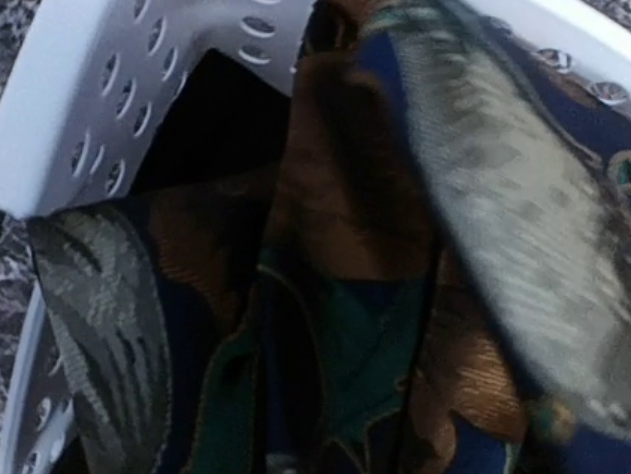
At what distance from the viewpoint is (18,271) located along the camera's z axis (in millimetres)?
140

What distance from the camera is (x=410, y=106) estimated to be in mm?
70

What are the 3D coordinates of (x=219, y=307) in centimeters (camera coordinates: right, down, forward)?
(-1.5, 1.1, 7.8)

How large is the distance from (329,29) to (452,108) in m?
0.027

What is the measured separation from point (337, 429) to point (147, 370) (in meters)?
0.029

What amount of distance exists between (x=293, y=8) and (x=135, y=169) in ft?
0.174

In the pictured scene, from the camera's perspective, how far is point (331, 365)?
7.5cm

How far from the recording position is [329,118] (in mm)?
80

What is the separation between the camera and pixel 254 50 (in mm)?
127

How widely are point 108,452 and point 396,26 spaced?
3.07 inches

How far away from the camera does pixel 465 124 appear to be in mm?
68

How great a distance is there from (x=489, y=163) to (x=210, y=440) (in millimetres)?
56

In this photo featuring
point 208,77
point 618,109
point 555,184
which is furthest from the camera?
point 208,77

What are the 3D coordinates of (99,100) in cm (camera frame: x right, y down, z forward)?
(-3.6, -2.3, 7.8)

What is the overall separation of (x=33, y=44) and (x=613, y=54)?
9.9cm

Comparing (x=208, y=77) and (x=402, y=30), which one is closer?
(x=402, y=30)

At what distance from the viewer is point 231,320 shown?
7.8 cm

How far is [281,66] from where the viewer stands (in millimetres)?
131

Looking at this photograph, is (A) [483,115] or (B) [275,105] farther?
(B) [275,105]

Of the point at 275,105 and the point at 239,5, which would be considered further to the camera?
the point at 275,105

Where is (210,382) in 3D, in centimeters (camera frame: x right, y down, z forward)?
(-1.6, 2.2, 7.4)

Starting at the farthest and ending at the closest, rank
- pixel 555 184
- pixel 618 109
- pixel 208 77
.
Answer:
1. pixel 208 77
2. pixel 618 109
3. pixel 555 184

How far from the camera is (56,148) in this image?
6.8cm
